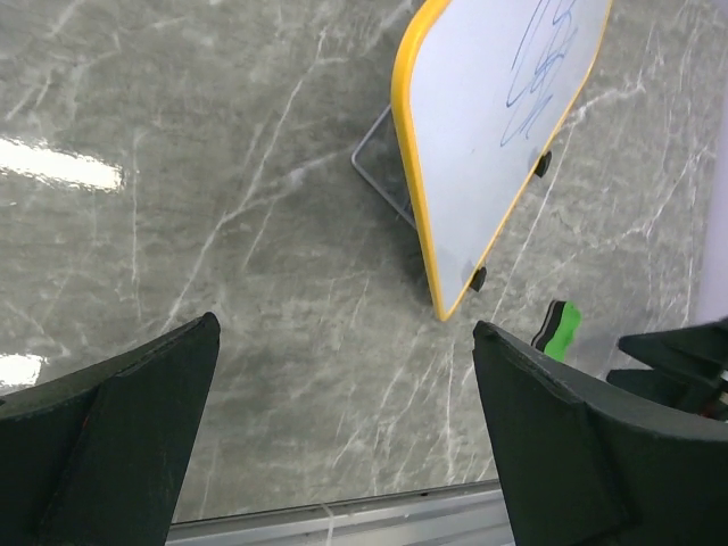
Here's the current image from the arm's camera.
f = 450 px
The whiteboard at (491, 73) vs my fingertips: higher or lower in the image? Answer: higher
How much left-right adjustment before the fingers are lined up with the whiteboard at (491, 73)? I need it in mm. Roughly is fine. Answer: 74 mm to the right
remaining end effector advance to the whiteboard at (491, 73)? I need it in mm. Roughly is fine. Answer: about 157 mm
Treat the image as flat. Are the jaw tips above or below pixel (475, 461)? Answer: above
